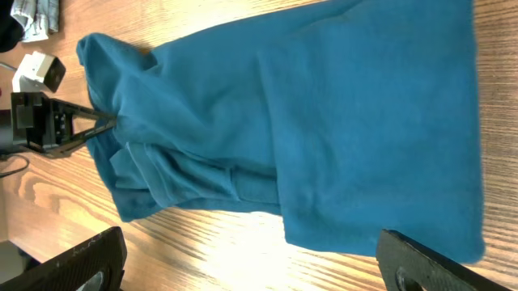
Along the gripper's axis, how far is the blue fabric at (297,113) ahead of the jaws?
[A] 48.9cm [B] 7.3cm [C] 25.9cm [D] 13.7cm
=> [D] 13.7cm
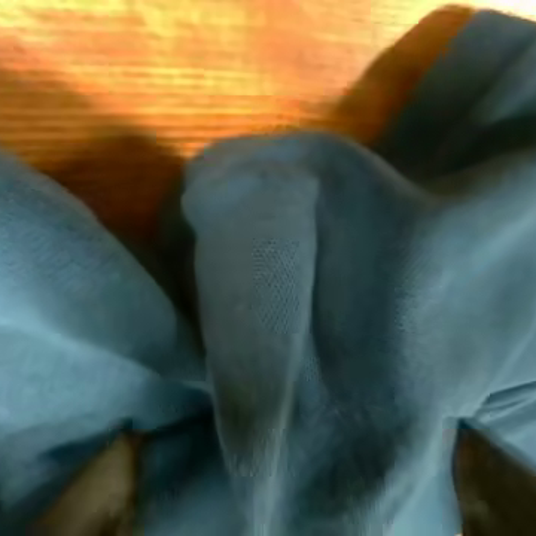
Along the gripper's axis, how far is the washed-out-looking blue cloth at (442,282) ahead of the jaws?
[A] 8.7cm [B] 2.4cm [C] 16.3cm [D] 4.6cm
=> [D] 4.6cm
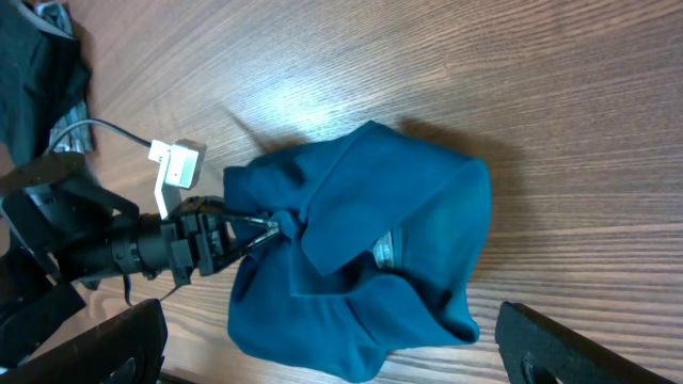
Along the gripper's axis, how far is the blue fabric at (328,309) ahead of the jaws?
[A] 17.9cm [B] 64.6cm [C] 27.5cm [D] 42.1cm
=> [A] 17.9cm
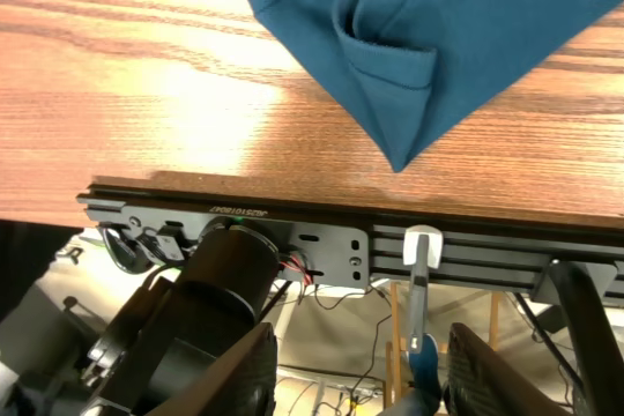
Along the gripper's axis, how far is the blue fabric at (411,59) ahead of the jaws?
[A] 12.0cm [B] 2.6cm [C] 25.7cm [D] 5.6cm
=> [A] 12.0cm
